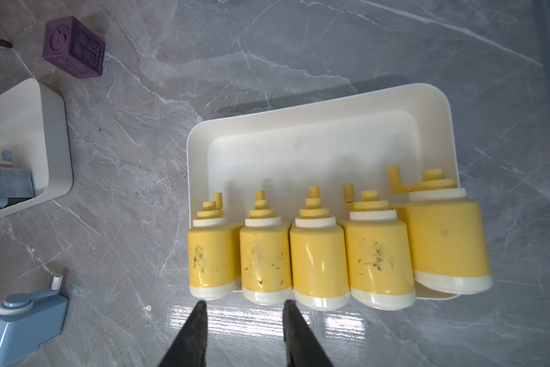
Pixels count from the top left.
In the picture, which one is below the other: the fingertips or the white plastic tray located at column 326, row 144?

the fingertips

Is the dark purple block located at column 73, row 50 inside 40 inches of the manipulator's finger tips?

yes

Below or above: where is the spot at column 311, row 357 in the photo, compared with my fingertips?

below

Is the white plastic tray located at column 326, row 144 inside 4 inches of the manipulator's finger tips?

no

